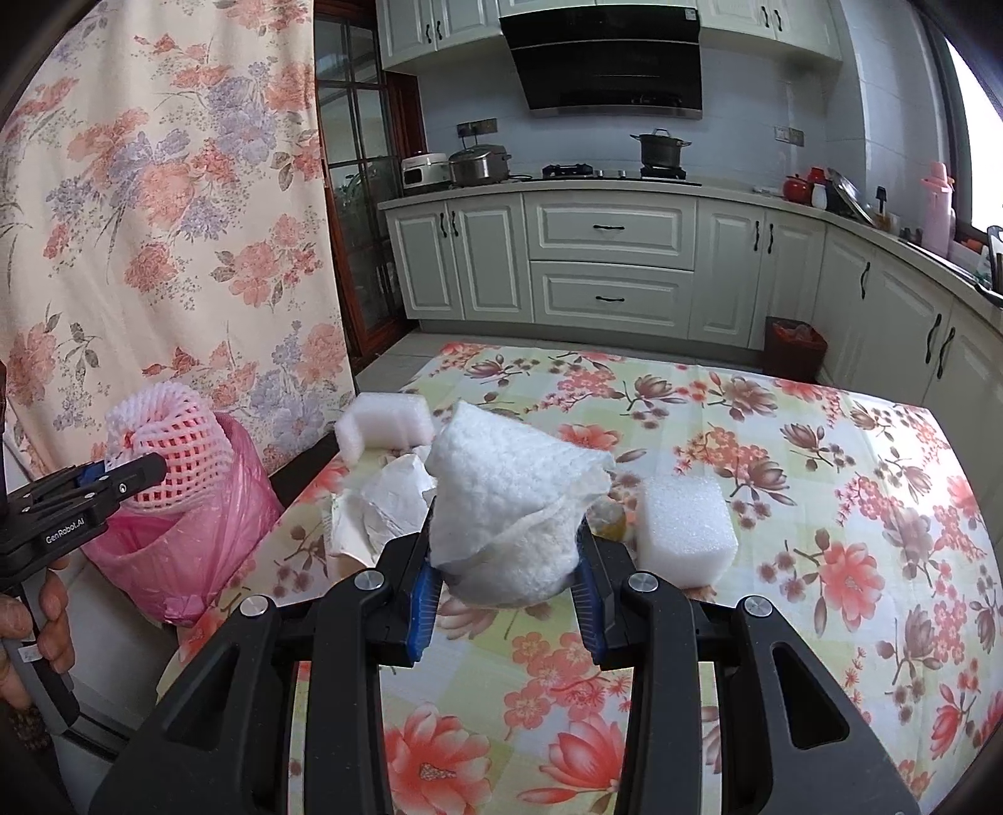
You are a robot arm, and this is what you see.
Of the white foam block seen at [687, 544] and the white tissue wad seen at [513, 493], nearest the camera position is the white tissue wad.
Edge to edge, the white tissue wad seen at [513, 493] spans 1.4 inches.
